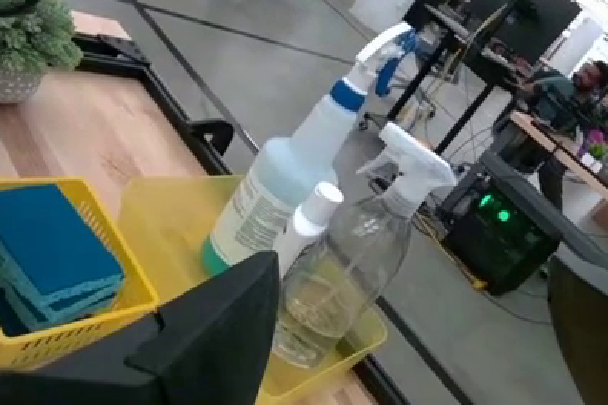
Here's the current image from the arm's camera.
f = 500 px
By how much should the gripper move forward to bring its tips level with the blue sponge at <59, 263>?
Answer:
Around 223 millimetres to go.
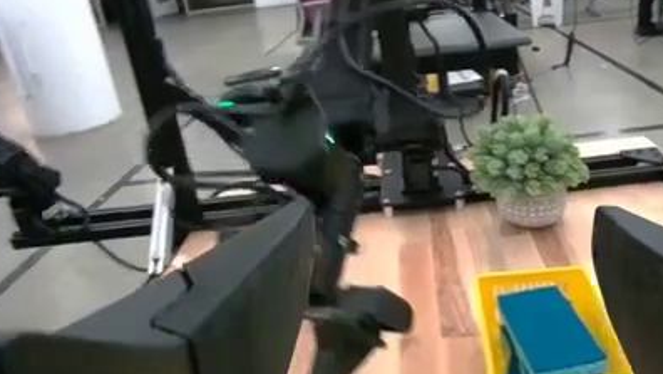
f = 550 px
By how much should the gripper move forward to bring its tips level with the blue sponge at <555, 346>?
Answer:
Around 272 millimetres to go.
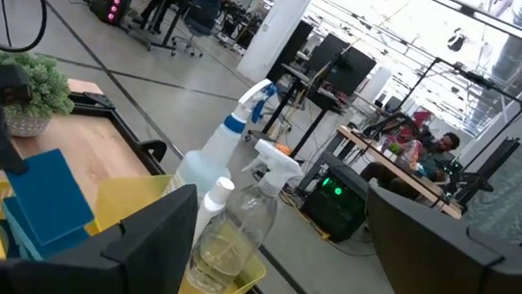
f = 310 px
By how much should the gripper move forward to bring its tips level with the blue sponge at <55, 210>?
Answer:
Around 229 millimetres to go.
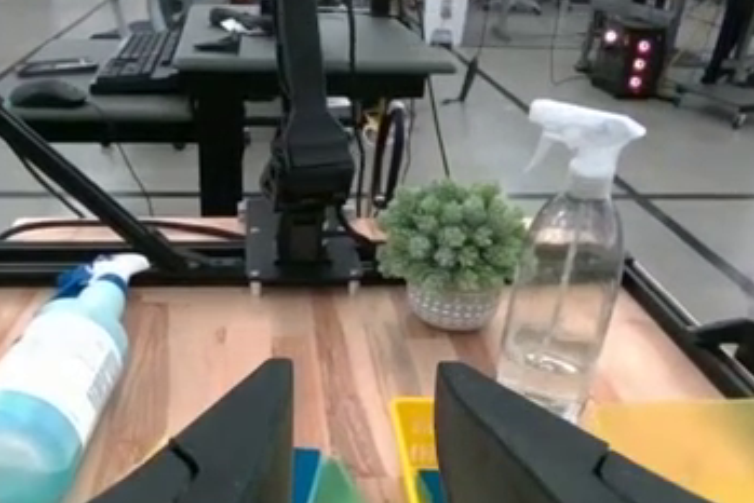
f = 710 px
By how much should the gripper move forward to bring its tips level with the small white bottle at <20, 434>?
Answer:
Around 296 millimetres to go.
